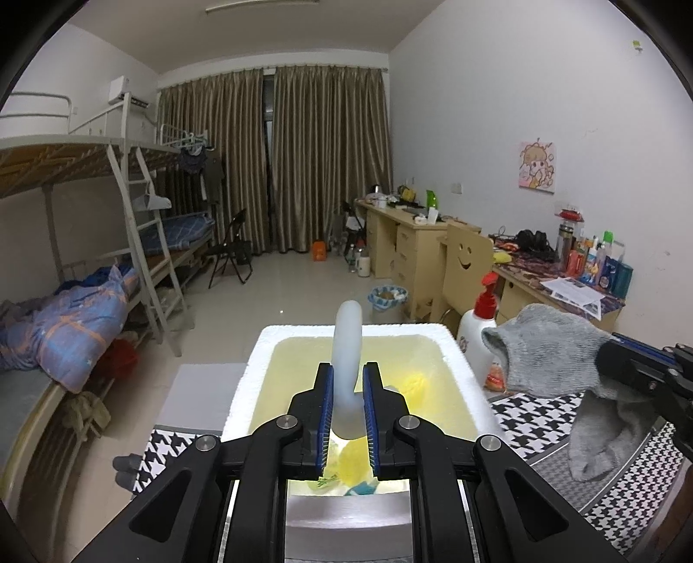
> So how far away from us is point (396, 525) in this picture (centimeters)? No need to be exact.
Approx. 9 cm.
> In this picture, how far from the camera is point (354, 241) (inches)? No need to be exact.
Approx. 123 in.
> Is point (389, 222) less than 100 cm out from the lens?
Nope.
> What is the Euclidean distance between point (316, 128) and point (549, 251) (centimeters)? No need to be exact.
Approx. 322 cm.
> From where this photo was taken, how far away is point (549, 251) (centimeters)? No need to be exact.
Approx. 110 cm.
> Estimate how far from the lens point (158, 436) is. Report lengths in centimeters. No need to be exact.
Approx. 27 cm.
